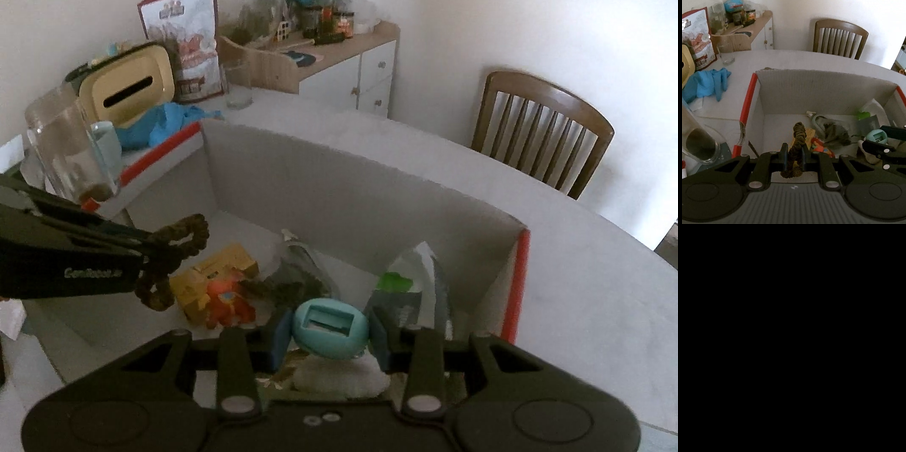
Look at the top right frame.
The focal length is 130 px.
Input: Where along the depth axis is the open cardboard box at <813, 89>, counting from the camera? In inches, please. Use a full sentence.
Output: Seen from the camera, the open cardboard box at <813, 89> lies at a depth of 8.8 in.
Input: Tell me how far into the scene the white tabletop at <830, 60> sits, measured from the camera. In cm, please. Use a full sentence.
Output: The range from the camera to the white tabletop at <830, 60> is 42.0 cm.
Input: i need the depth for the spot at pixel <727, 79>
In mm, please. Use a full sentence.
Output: In camera coordinates, the spot at pixel <727, 79> has a depth of 342 mm.
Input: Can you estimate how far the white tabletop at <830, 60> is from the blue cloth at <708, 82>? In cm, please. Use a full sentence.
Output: Going straight from the blue cloth at <708, 82> to the white tabletop at <830, 60> covers 39.1 cm.
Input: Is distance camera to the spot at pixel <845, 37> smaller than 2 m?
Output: yes
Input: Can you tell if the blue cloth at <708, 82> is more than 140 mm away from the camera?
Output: yes
